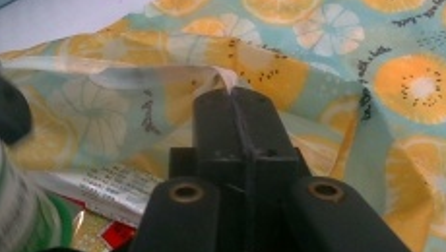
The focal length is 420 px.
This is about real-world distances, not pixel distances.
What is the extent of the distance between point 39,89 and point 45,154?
29 millimetres

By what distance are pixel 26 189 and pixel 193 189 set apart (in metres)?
0.050

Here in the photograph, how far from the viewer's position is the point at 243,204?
82mm

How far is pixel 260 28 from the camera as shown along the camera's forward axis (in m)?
0.269

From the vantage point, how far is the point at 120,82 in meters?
0.158

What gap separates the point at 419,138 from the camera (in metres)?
0.216

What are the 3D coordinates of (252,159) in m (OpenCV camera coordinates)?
(0.006, 0.006, 0.082)

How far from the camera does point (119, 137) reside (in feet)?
0.557

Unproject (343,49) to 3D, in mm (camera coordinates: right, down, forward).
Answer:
(72, -46, 254)

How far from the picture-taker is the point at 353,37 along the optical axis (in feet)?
0.844

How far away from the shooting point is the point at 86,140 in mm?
172

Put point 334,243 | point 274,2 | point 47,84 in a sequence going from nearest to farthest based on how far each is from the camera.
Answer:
point 334,243 < point 47,84 < point 274,2

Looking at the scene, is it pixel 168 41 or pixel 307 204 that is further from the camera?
pixel 168 41

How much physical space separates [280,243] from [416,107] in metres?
0.173

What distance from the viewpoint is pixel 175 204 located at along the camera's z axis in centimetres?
6.9

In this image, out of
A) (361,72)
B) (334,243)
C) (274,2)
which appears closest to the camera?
(334,243)

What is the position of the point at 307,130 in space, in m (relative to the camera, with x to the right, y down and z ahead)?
(0.036, 0.002, 0.183)

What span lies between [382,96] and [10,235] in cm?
19.4

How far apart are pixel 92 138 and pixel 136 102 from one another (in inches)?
1.07

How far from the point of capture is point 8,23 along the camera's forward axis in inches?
11.66

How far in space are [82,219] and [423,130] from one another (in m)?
0.170

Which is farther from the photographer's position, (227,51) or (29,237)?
(227,51)

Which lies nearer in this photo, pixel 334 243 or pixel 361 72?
pixel 334 243
